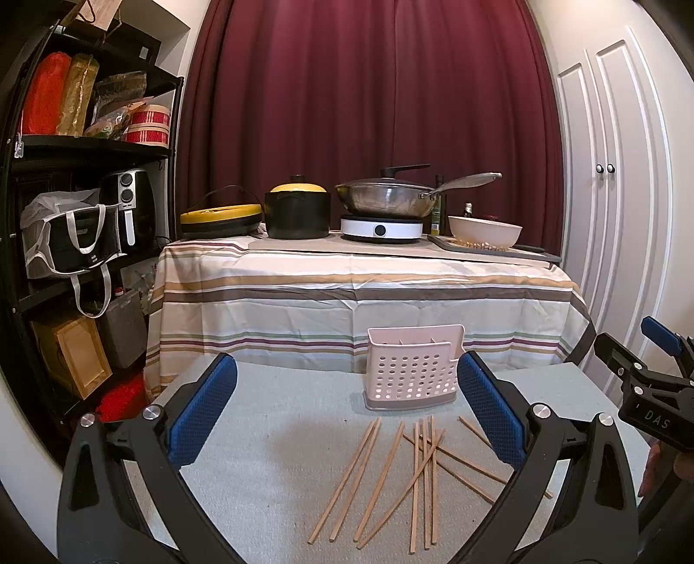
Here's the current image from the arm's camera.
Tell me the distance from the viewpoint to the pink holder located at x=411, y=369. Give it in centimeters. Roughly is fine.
Around 43 centimeters.

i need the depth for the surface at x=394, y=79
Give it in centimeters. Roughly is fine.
I'd estimate 89 centimeters.

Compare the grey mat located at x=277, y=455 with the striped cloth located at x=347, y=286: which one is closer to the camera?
It looks like the grey mat is nearer.

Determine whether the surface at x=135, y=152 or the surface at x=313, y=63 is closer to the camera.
Pretty sure it's the surface at x=135, y=152.

